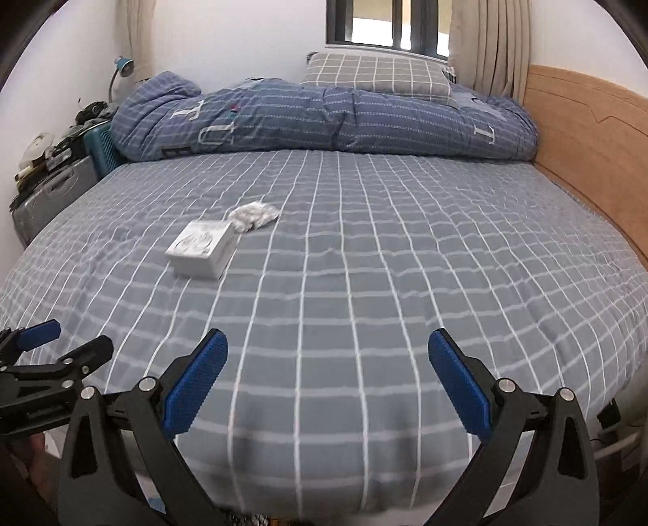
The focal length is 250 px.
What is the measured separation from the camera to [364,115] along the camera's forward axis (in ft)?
2.247

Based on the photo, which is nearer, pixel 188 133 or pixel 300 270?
pixel 300 270

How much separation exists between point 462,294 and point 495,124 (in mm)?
900

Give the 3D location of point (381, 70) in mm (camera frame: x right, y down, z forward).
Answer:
(206, -780, 771)

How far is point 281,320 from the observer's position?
0.235 meters

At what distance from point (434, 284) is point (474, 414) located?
233 millimetres

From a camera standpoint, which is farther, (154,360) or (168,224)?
(168,224)

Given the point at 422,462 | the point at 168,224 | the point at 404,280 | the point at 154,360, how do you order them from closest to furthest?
the point at 422,462 < the point at 154,360 < the point at 404,280 < the point at 168,224

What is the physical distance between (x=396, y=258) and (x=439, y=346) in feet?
0.725

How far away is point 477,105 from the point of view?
0.741m

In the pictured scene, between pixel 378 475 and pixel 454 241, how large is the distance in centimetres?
32.9

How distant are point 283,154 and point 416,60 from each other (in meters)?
0.788

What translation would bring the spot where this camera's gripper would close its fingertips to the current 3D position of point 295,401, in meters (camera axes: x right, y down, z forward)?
(-0.027, 0.067, 0.036)

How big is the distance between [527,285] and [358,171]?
481 mm

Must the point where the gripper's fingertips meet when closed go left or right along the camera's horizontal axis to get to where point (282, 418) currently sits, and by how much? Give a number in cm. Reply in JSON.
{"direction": "left", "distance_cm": 3.6}

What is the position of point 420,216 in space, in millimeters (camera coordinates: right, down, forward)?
(156, -82, 407)

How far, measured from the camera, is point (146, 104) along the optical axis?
67.4 centimetres

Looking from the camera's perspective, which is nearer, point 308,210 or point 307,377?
point 307,377

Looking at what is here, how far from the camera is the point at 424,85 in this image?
2.317ft

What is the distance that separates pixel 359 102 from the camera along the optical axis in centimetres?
67.4

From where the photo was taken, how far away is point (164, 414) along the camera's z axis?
5.3cm

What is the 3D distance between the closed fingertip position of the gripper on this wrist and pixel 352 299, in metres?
0.130

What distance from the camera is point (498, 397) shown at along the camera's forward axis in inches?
2.29

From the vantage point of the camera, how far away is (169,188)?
1.754ft

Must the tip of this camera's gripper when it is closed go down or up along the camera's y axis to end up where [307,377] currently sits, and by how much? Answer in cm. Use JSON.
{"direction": "down", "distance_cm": 5.4}

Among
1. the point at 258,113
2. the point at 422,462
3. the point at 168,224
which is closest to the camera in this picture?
the point at 422,462

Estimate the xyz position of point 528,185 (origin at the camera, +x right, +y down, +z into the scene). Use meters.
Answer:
(0.722, -0.287, 0.664)
